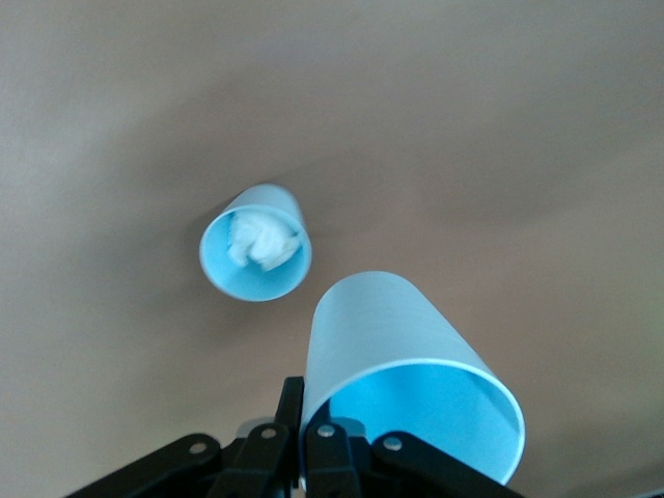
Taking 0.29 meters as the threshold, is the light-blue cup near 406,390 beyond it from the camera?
no

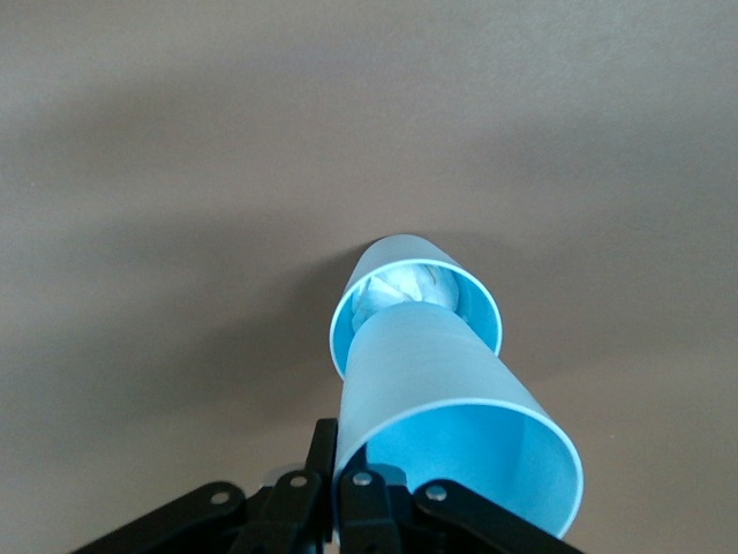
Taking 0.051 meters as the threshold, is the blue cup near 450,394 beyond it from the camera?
yes

